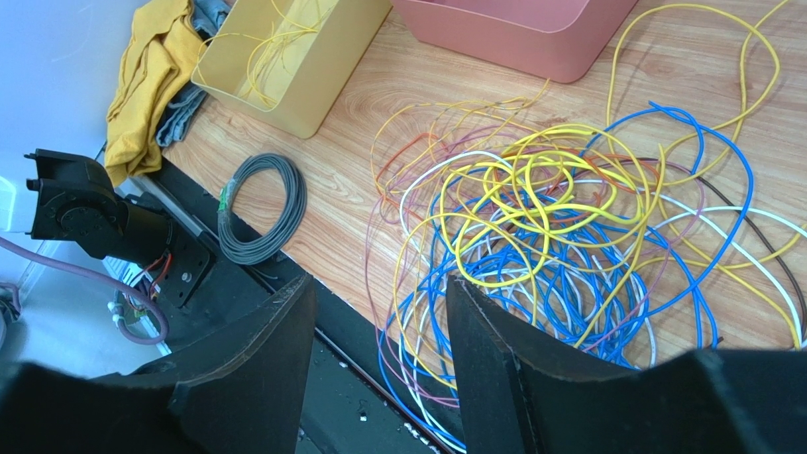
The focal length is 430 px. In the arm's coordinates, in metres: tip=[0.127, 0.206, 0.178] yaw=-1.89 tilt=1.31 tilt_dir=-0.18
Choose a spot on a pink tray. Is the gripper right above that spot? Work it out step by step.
Pink tray: at (542, 37)
Where the gripper would land: (504, 347)
Gap right in the image ≈ 0.063 m
Gap up in the image ≈ 0.188 m
Image right, in the arm's axes = (cos(yaw), sin(yaw)) = (cos(-1.89), sin(-1.89)) = (-0.314, -0.949)
Image up, in the arm's axes = (-sin(yaw), cos(yaw)) = (0.949, -0.314)
Move = gap right × image right + gap up × image up = 0.063 × (-0.314, -0.949) + 0.188 × (0.949, -0.314) = (0.159, -0.119) m
Goal = tip + move = (0.127, 0.206) + (0.159, -0.119) = (0.286, 0.087) m
Distance to move = √(0.159² + (-0.119)²) = 0.199 m
Lined up (within 0.02 m)? 0.199 ≥ 0.02, so no
